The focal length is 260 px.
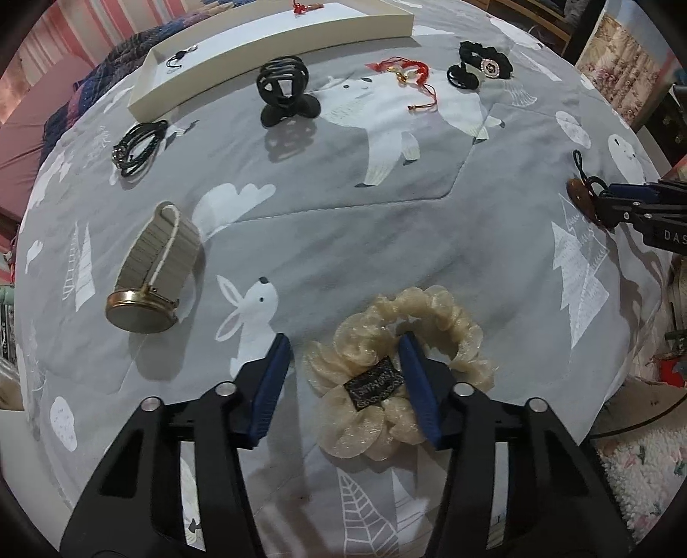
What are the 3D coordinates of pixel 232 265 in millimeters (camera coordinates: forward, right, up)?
(141, -63, 5)

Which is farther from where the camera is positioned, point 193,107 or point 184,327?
point 193,107

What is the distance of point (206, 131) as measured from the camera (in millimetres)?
175

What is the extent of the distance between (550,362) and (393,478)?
11.1cm

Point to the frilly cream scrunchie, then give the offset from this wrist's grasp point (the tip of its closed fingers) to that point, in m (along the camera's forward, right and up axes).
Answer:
(399, 374), offset (-0.025, 0.024, -0.008)

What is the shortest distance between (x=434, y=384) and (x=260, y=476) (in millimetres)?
105

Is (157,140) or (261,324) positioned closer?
(261,324)

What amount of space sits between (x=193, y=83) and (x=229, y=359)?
255 millimetres

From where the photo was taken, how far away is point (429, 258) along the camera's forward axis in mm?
138

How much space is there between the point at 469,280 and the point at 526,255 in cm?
4.7

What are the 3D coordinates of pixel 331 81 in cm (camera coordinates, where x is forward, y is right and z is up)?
(18.5, -1.0, 16.6)

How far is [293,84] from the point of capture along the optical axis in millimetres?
145

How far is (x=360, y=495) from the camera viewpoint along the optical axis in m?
0.10

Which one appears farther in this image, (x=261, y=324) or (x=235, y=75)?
(x=235, y=75)

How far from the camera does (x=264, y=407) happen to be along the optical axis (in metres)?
0.08

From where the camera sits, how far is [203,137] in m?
0.17

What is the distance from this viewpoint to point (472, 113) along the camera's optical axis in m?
0.17

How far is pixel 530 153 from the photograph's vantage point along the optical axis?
160 millimetres
